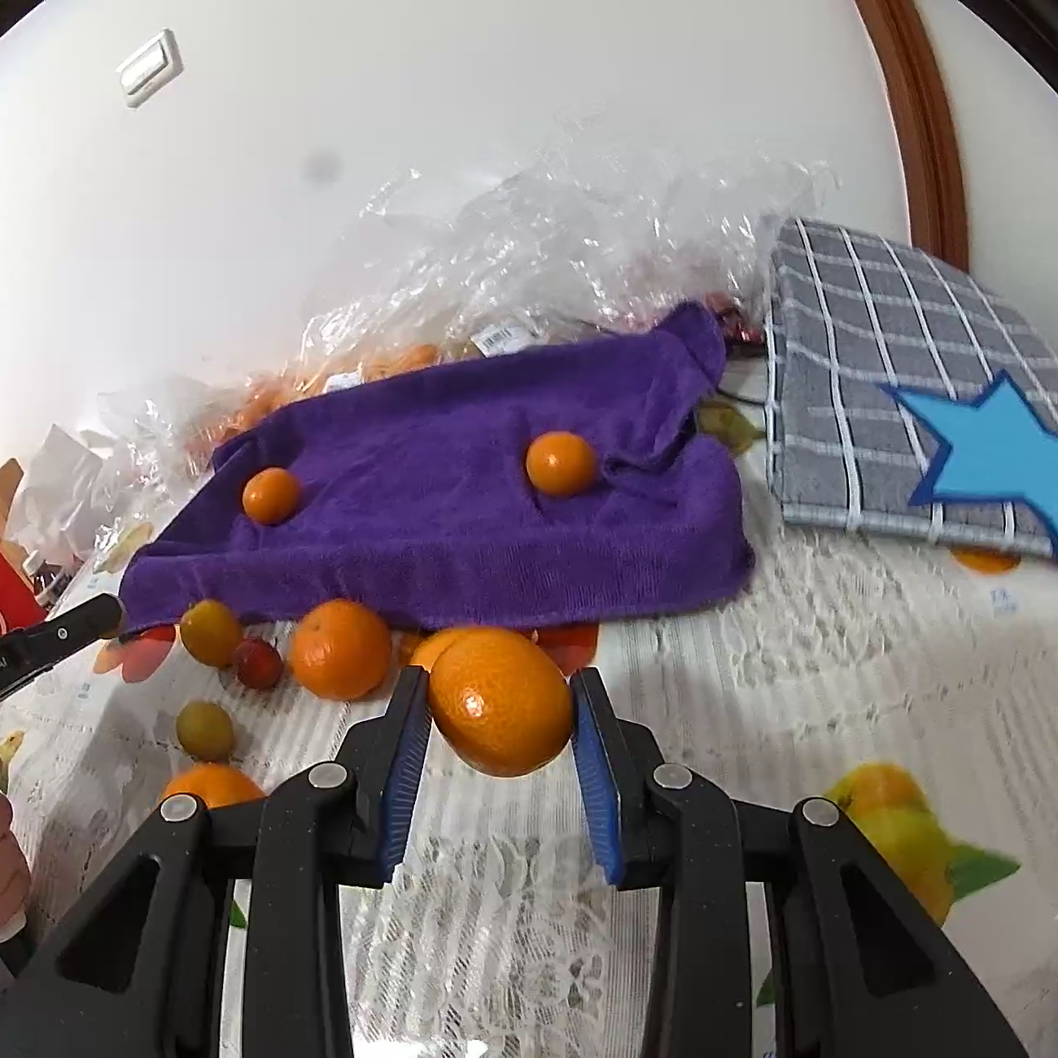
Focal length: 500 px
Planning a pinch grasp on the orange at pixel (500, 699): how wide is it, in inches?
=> approximately 1.1 in
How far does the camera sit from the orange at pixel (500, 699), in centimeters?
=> approximately 10.1 cm
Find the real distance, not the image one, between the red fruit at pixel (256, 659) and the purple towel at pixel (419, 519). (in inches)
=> approximately 4.5 in
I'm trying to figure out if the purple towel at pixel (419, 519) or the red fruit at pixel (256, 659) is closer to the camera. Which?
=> the red fruit
